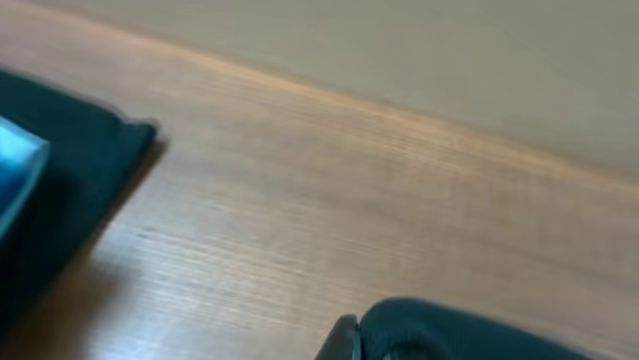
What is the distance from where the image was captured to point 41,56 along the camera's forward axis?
1.228 ft

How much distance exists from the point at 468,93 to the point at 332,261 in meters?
0.150

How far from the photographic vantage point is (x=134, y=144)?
318 millimetres

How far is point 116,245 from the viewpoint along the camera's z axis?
0.296m

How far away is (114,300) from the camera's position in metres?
0.278

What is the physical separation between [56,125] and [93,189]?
5.6 centimetres

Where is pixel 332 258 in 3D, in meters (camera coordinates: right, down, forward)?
(0.009, 0.048, 0.298)

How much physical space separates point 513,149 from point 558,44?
9.8 cm

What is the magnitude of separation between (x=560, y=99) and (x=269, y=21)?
20.5cm

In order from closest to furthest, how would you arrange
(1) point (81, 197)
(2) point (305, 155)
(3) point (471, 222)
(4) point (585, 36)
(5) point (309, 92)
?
(4) point (585, 36) → (1) point (81, 197) → (3) point (471, 222) → (2) point (305, 155) → (5) point (309, 92)

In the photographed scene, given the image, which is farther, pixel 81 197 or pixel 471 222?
pixel 471 222

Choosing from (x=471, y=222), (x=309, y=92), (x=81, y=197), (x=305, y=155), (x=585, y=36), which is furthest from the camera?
(x=309, y=92)

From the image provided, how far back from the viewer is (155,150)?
334 millimetres

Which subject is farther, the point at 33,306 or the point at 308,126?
the point at 308,126

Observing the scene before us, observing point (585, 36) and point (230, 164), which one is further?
point (230, 164)

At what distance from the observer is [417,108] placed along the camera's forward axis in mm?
359

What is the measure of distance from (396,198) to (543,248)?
0.103 meters

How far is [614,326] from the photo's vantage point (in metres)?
0.281

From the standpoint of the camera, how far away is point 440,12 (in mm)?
285

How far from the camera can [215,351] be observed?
26.6 centimetres

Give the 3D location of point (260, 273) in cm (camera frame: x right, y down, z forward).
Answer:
(-3.3, 5.4, 29.0)

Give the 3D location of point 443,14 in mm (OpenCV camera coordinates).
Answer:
(75, -100, 285)

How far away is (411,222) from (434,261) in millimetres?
30
